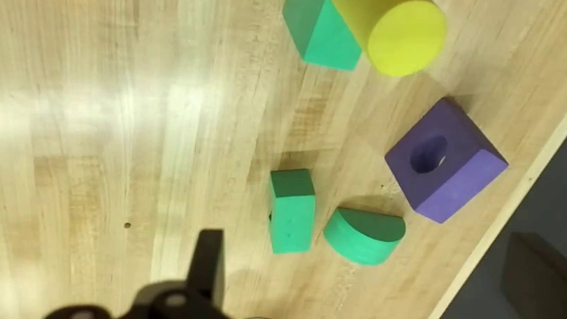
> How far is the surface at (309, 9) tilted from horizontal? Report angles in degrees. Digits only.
90
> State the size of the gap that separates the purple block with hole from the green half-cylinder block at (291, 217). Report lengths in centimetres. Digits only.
7.2
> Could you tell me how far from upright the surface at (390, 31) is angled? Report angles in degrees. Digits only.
85
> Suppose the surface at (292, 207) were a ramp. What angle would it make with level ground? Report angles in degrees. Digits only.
2
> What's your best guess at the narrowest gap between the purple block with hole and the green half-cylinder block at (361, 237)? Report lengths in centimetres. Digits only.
6.2
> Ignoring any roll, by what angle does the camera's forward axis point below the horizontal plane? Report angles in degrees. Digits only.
51
